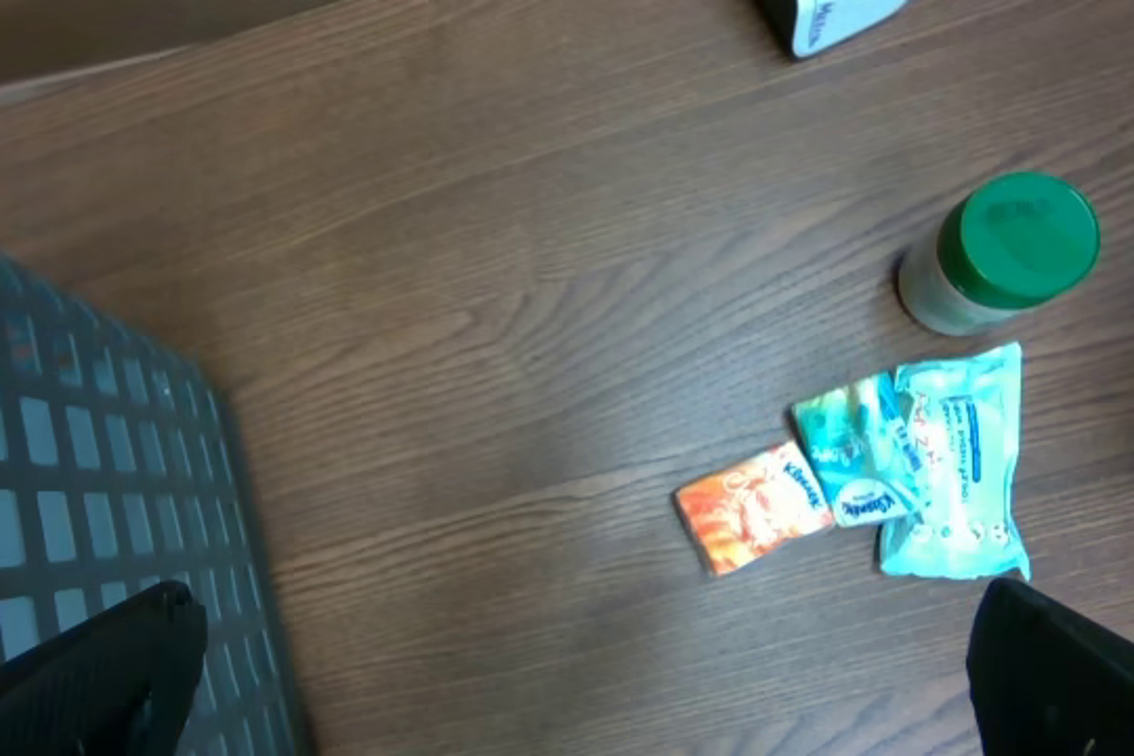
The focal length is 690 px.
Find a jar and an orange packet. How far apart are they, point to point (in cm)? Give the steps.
Jar: at (1009, 255), depth: about 33.1 cm
Orange packet: at (757, 505), depth: about 37.4 cm
Gap across the image: about 17.1 cm
Depth gap = 37.4 - 33.1 = 4.3 cm
Distance = sqrt(gap across the image^2 + depth gap^2) = sqrt(17.1^2 + 4.3^2) = 17.6 cm
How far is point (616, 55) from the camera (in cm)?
46.2
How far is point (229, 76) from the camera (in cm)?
48.8
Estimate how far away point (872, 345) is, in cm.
41.2
